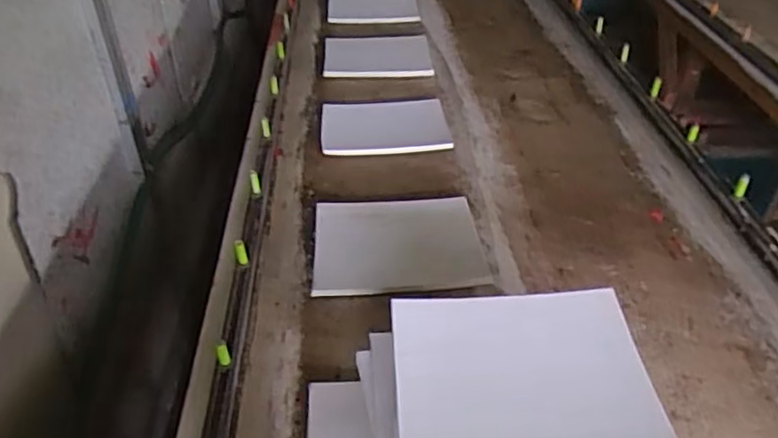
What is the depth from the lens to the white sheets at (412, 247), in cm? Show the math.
Edge pixels: (313, 259), (485, 253)
Real size parallel to the image plane ≈ 28.7 cm
Size in the image = √((485 - 313)² + (259 - 253)²) = 172 px
Focal length ≈ 620 px
Distance = focal length × real size / size in the image = 620 × 28.7 / 172 = 103.5 cm
